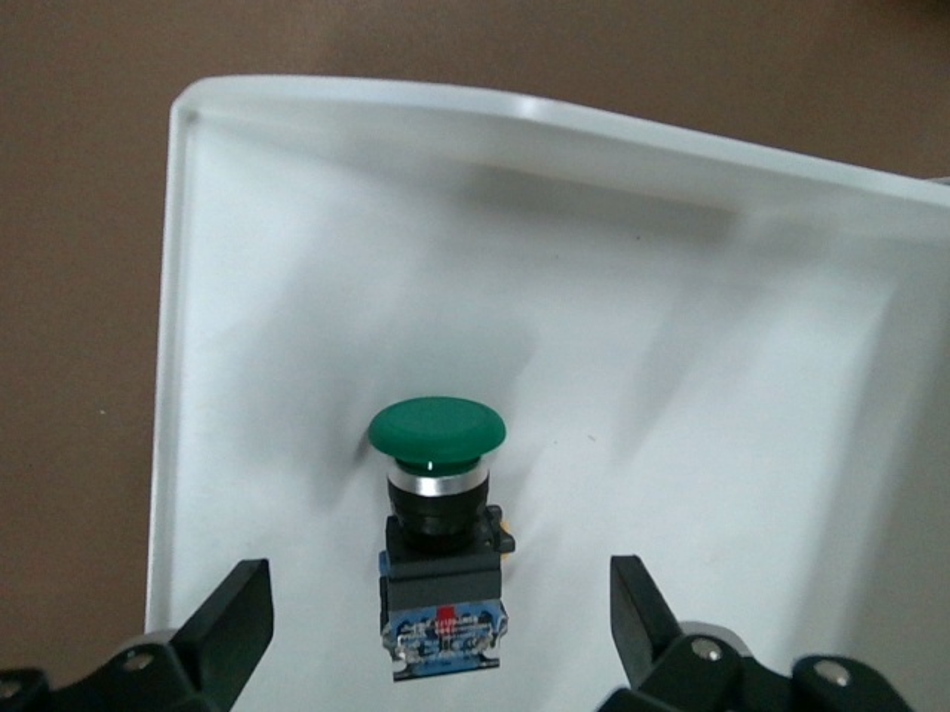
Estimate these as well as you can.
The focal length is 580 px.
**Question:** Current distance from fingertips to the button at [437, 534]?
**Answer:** Estimated at 0.4 in.

